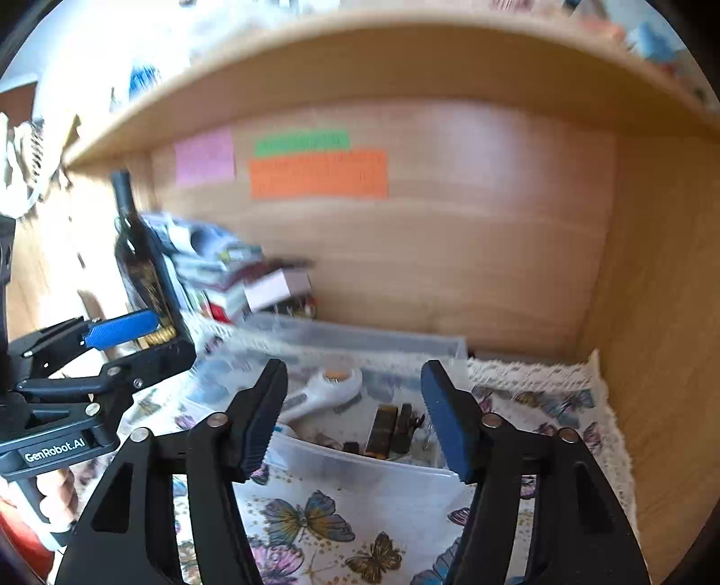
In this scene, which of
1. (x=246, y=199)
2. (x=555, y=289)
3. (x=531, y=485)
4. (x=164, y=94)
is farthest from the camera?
(x=246, y=199)

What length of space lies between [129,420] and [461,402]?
376 millimetres

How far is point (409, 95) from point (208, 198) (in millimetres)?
360

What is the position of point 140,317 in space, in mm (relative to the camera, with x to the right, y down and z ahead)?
(-148, 14, 152)

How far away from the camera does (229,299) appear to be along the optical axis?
362 mm

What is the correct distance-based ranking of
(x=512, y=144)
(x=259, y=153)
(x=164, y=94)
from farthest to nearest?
1. (x=259, y=153)
2. (x=512, y=144)
3. (x=164, y=94)

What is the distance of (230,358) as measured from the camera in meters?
0.355

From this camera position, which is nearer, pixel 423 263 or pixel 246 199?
pixel 423 263

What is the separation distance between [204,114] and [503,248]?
16.04 inches

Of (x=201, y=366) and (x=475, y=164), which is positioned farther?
(x=201, y=366)

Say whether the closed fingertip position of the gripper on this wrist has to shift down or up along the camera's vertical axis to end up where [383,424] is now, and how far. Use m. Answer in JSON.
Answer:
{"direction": "down", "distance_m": 0.091}

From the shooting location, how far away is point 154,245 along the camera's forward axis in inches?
11.79

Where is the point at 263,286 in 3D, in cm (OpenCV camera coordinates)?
(-12.3, -1.6, 36.7)

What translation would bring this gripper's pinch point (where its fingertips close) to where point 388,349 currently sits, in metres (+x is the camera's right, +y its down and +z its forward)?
(0.040, 0.024, 0.196)

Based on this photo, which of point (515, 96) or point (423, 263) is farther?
point (423, 263)

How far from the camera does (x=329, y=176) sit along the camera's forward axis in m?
0.345

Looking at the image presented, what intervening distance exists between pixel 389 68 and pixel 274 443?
1.010 feet

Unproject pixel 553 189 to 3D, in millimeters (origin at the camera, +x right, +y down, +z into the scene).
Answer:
(248, -135, 260)

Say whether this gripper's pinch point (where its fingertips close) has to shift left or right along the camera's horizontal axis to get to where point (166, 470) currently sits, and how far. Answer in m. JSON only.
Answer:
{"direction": "left", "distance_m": 0.056}

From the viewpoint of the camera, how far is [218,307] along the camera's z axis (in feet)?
1.192

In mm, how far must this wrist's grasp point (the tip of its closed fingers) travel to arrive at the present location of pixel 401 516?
161

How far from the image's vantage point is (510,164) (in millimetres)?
267

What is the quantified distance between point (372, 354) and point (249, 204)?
292 millimetres

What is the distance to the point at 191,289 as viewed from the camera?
0.351m

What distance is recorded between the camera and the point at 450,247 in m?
0.342

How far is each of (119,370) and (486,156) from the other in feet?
1.250

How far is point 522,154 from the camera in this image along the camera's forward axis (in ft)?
0.837
